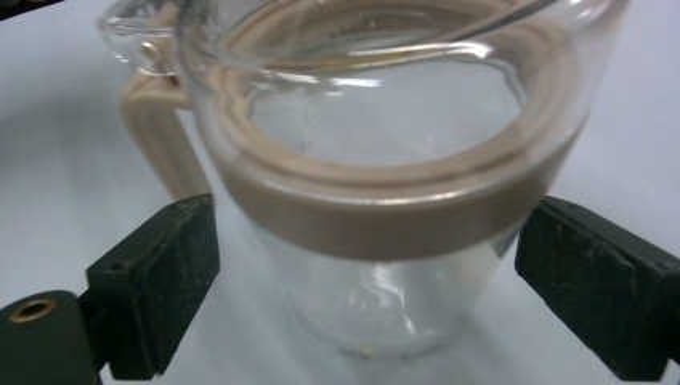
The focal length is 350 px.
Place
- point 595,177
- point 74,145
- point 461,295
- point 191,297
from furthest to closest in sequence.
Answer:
point 74,145 > point 595,177 > point 461,295 > point 191,297

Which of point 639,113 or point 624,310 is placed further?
point 639,113

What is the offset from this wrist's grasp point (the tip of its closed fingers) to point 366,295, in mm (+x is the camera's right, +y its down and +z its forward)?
(1, 28, 10)

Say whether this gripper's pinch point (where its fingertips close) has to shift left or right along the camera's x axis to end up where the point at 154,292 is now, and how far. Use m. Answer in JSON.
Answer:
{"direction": "left", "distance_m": 0.045}

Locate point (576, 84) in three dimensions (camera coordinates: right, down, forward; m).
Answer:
(0.137, -0.063, 0.199)

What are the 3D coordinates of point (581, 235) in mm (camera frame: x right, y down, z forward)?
(51, 9, 73)

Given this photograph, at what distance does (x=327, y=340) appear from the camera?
4.93 inches

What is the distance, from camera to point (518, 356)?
0.114 metres

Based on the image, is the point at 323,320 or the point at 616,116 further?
the point at 616,116

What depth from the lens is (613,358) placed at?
0.220 ft

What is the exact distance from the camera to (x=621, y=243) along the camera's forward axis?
6.9cm

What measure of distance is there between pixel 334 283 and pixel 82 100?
0.781 feet

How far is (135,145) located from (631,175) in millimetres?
259

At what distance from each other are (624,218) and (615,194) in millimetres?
13

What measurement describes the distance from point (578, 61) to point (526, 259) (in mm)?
184

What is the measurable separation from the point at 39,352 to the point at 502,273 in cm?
12.3

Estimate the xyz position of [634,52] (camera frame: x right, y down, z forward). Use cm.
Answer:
(17.8, -8.5, 20.8)

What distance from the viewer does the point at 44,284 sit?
0.155 meters

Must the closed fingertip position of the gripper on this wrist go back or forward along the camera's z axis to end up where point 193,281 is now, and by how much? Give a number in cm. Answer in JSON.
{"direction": "back", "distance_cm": 2.9}

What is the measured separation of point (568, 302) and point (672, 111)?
0.541 feet

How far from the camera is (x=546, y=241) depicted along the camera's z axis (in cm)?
8.2

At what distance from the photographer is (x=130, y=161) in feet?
0.657

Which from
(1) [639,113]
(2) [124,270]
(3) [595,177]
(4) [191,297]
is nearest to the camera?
(2) [124,270]

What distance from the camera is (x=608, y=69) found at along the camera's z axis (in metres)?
0.200

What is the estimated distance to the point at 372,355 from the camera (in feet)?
0.395

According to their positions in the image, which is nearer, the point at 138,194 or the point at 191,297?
the point at 191,297

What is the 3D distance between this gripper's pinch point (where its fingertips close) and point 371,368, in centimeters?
5.1
